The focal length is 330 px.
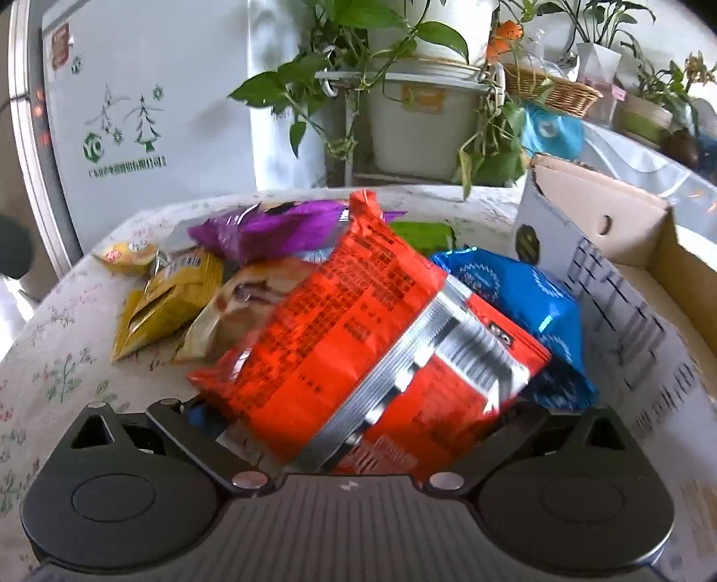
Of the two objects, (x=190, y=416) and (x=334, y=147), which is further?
(x=334, y=147)

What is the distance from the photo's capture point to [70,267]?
0.583 m

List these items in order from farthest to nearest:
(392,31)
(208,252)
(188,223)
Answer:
(392,31), (188,223), (208,252)

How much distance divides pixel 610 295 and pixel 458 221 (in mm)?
219

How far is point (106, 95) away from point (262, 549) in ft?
1.914

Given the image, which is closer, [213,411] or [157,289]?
[213,411]

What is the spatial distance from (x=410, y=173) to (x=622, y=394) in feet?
1.943

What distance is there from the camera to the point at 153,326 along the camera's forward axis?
6.15 inches

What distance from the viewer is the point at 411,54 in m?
0.305

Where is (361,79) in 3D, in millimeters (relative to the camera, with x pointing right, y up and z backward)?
(14, 247, -303)

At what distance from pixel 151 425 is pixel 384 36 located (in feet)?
1.373

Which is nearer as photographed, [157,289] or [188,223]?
[157,289]

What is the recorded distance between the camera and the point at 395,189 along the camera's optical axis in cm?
40.8

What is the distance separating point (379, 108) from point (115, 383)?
1.999 ft

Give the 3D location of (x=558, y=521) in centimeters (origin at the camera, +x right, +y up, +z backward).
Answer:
(3.5, -3.6, -3.8)

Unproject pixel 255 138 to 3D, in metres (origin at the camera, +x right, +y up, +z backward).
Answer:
(-0.114, 0.204, -0.360)

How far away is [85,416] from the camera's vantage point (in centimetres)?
6.3

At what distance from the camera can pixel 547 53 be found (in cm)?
49.2

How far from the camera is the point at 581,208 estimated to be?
0.692 ft

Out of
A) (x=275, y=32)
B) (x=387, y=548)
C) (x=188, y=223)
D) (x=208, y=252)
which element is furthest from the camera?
(x=275, y=32)

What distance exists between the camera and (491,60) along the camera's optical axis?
0.323 metres

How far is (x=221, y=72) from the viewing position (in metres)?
0.301

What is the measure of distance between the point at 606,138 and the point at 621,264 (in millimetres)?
251
